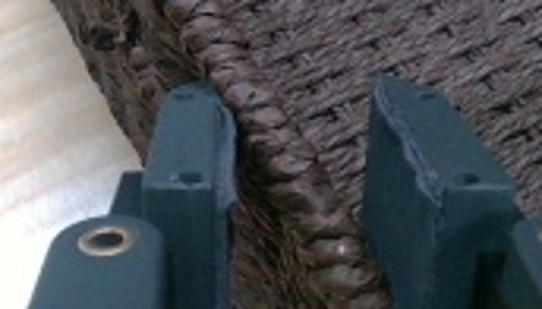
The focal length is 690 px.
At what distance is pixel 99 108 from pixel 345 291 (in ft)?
0.502

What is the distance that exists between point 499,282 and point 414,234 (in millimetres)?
12

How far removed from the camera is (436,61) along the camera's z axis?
0.223 m

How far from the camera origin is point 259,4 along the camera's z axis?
0.232 meters

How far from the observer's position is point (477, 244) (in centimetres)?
8.3

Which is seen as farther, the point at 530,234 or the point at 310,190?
the point at 310,190

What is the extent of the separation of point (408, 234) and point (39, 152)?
16.3cm

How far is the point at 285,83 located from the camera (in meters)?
0.219

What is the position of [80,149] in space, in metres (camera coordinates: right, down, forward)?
(-0.063, -0.002, 0.225)

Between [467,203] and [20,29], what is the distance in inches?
8.01

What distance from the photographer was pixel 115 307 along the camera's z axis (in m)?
0.065

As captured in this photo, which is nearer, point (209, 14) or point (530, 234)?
point (530, 234)

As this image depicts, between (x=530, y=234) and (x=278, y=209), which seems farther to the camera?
(x=278, y=209)

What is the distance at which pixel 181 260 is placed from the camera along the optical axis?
0.083 m

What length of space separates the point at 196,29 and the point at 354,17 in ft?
0.396

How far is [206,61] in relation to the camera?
117 millimetres

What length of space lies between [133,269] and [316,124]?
147 millimetres

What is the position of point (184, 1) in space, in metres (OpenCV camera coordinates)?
(-0.016, -0.028, 0.123)

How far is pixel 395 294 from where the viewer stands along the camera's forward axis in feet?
0.314

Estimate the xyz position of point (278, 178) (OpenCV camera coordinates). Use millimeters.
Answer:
(1, 4, 105)

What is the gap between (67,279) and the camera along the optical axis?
0.069 metres
